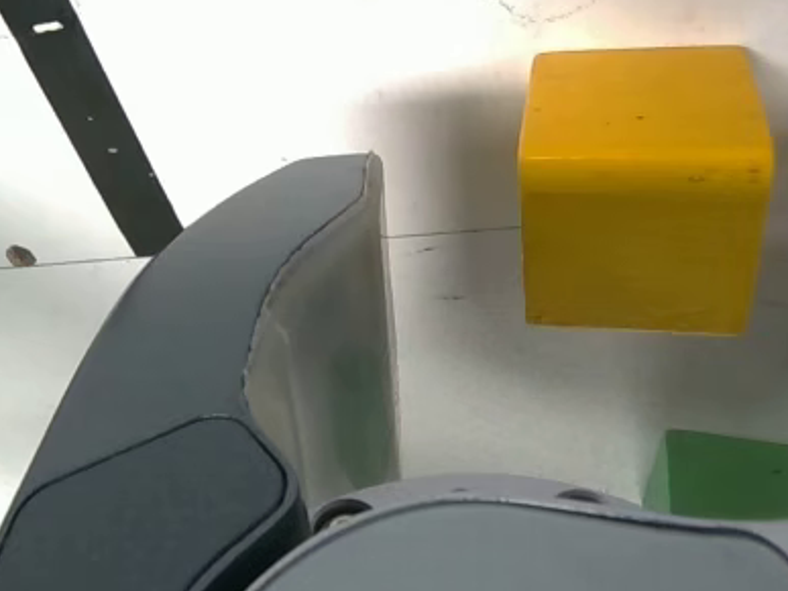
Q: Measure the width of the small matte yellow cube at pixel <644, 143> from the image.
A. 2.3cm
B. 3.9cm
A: B. 3.9cm
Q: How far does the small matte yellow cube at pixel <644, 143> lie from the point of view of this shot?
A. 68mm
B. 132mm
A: B. 132mm
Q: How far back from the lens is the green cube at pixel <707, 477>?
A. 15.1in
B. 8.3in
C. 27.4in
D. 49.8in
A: B. 8.3in
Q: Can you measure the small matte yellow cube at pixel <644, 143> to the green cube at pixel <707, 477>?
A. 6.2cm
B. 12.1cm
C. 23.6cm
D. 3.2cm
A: B. 12.1cm
